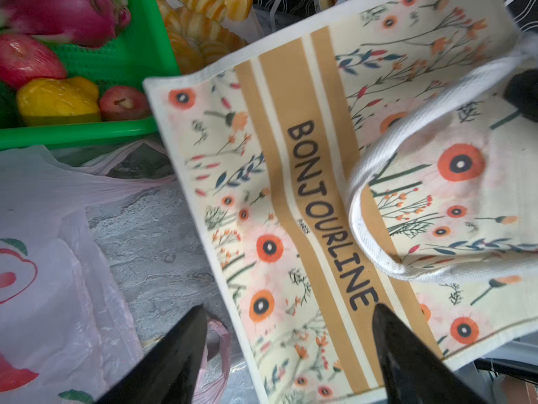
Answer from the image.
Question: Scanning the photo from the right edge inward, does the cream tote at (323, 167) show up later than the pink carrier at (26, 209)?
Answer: No.

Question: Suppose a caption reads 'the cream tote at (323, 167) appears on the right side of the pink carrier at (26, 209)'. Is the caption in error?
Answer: No.

